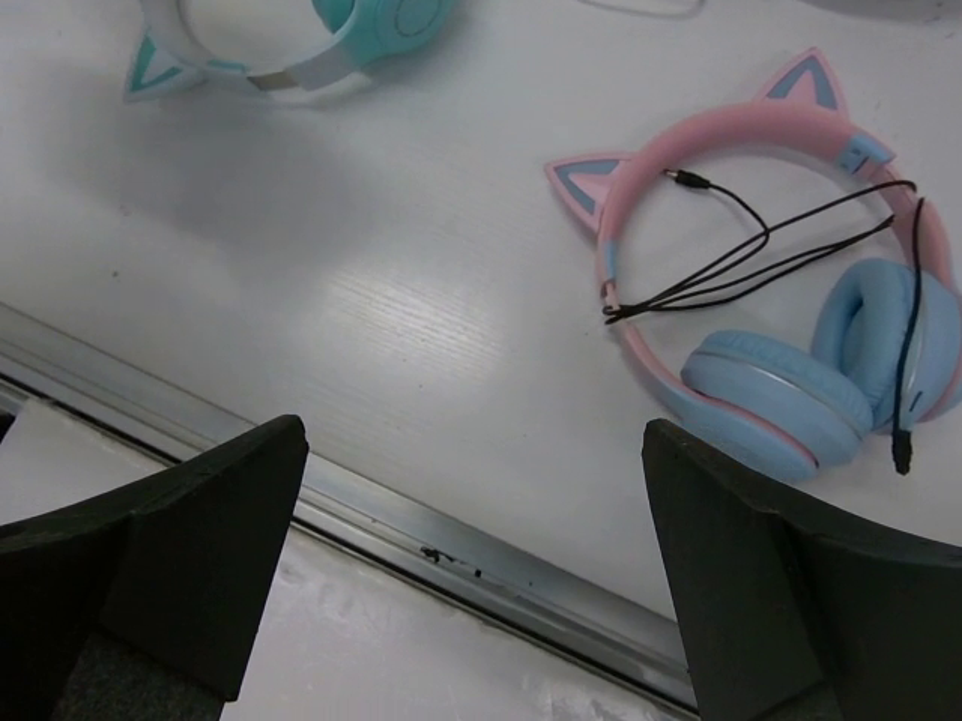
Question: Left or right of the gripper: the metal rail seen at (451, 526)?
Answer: Easy: left.

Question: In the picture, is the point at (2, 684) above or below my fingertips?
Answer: The point at (2, 684) appears below the fingertips in the picture.

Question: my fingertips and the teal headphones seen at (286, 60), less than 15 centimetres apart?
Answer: no

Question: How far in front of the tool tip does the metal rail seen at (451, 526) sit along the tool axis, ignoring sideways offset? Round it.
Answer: It's 0.06 metres.

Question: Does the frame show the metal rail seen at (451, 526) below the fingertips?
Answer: Yes.

